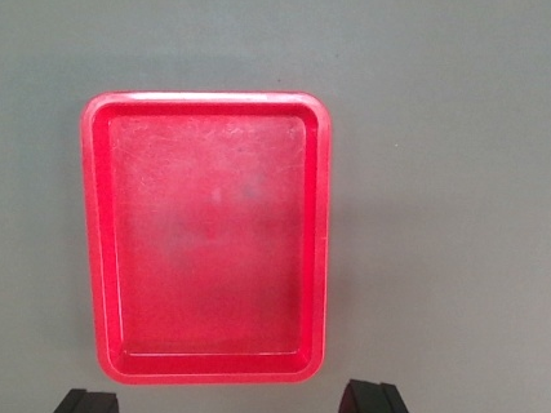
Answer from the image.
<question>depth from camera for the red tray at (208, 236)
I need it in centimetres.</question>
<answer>57.5 centimetres.</answer>
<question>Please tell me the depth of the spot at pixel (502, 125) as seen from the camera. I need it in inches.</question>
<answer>22.6 inches.</answer>
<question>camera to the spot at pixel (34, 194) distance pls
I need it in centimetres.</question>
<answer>56.0 centimetres.</answer>
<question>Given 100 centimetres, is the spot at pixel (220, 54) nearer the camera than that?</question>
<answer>Yes.</answer>
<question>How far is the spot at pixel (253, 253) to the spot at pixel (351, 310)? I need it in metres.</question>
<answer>0.139 metres.</answer>
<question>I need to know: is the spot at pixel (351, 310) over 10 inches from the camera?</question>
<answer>Yes.</answer>
